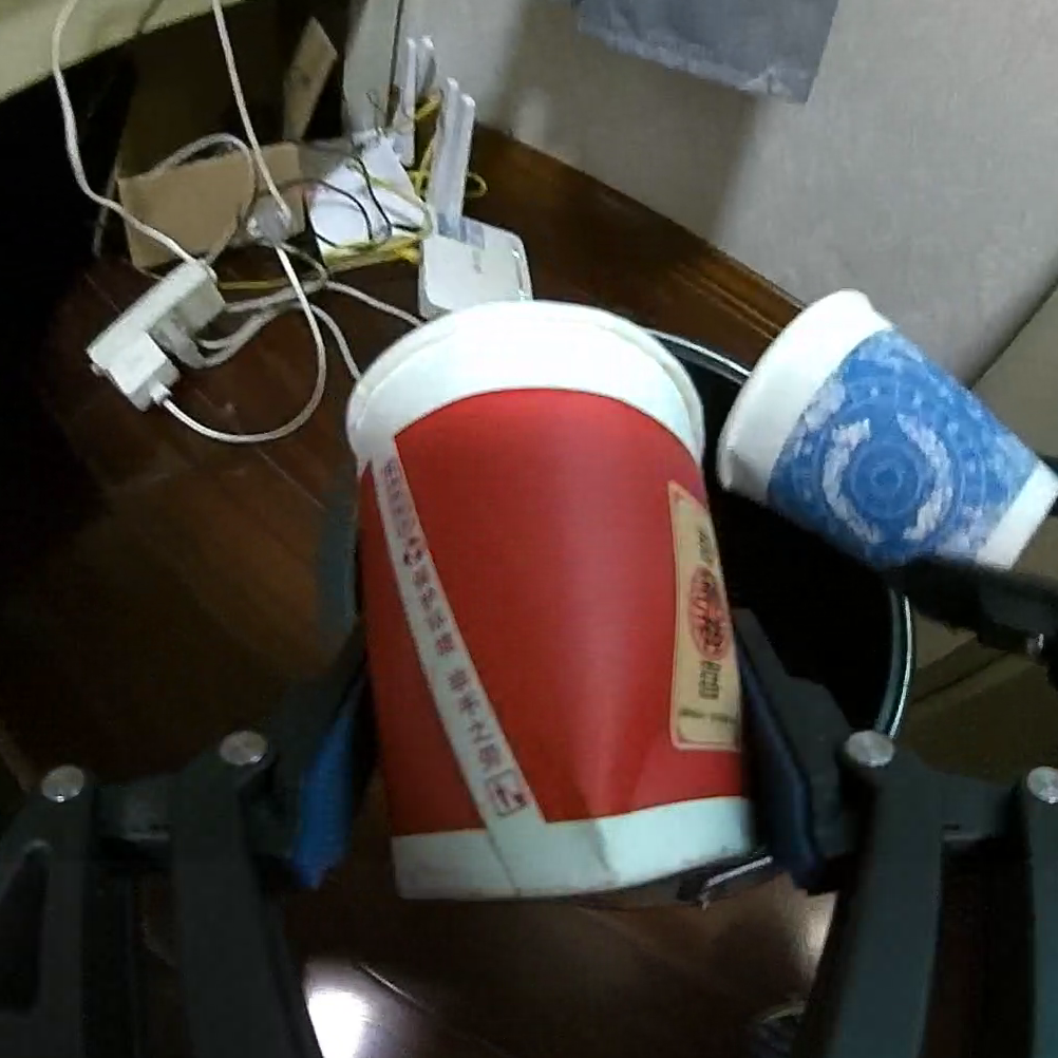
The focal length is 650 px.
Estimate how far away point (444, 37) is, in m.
0.660
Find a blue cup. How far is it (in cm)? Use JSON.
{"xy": [888, 466], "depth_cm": 14.6}
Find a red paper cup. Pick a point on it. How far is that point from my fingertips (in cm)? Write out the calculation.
Where the fingertips would meet: pixel (552, 626), depth ≈ 13.1 cm
Red paper cup: pixel (540, 594), depth ≈ 8.1 cm
Forward = object depth - fingertip depth = 8.1 - 13.1 = -5.0 cm
Right of the fingertips ≈ -0.1 cm
Down from the fingertips ≈ -1.7 cm
Straight-line distance = √(forward² + right² + down²) = √((-5.0)² + (-0.1)² + (-1.7)²) = 5.3 cm
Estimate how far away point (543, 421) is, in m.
0.094
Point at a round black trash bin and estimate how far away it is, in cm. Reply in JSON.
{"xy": [888, 637], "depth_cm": 23.7}
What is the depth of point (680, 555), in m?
0.093
